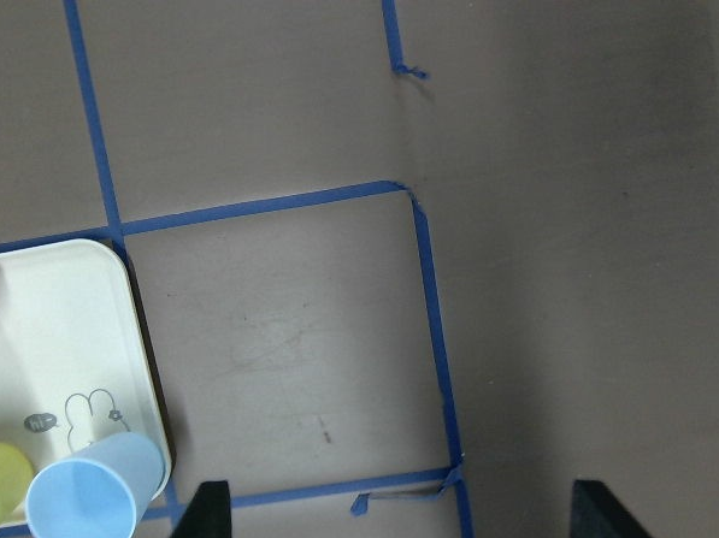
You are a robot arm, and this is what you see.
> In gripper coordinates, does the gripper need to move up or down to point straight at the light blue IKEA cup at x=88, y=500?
Down.
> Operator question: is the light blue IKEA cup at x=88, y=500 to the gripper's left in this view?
Yes.
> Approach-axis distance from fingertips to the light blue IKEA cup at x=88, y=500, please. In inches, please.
Around 10.2 in.
